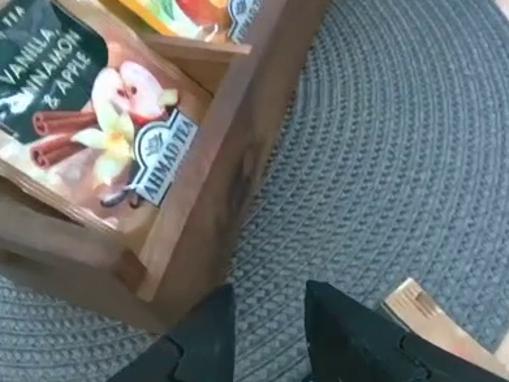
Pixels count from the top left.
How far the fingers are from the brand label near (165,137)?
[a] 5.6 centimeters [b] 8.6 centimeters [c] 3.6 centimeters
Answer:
a
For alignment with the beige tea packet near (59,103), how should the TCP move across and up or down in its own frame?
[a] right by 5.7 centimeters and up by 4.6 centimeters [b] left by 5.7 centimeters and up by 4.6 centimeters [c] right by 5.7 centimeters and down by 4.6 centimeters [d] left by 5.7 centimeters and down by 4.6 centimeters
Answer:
b
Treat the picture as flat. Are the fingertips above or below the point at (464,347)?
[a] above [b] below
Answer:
a
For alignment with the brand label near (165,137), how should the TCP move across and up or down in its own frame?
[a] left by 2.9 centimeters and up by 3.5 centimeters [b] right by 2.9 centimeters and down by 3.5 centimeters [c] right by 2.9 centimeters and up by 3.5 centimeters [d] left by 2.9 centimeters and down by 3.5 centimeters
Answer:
a
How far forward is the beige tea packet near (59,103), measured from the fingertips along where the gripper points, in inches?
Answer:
1.0 inches
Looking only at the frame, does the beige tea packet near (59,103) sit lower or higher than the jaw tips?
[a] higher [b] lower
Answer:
a
